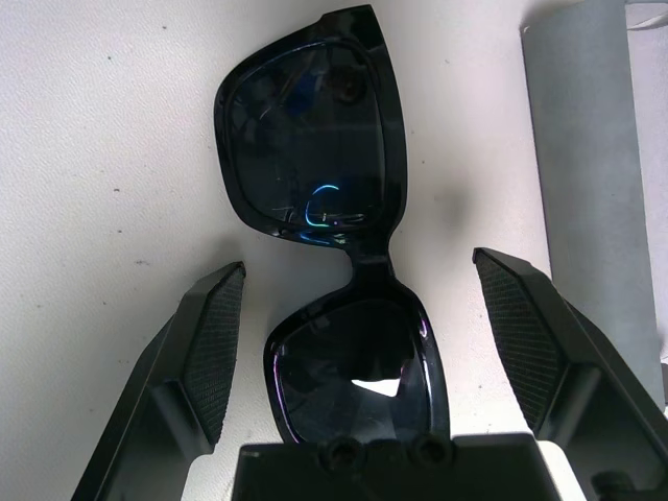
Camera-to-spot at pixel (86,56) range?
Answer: 13.0 cm
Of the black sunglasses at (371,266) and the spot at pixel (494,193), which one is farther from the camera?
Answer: The spot at pixel (494,193)
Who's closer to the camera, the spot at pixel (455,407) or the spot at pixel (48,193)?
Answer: The spot at pixel (48,193)
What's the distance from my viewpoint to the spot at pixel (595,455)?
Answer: 7.5 cm
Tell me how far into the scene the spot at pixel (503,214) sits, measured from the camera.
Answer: 17.6 cm
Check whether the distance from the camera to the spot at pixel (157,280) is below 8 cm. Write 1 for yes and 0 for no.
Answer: 0
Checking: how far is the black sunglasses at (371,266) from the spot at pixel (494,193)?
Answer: 7.2 cm
